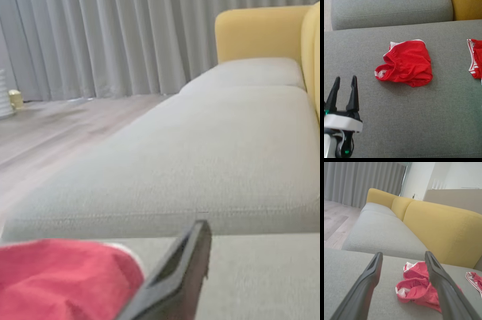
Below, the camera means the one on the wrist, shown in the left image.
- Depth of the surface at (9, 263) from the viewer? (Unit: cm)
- Depth: 34 cm.
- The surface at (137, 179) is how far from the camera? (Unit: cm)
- Depth: 71 cm.
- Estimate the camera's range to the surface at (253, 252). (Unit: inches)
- I'd say 15 in.
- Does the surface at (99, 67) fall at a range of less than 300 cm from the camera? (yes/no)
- no
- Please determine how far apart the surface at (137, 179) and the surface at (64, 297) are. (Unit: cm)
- It comes to 43 cm.
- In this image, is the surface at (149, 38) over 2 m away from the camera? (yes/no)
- yes
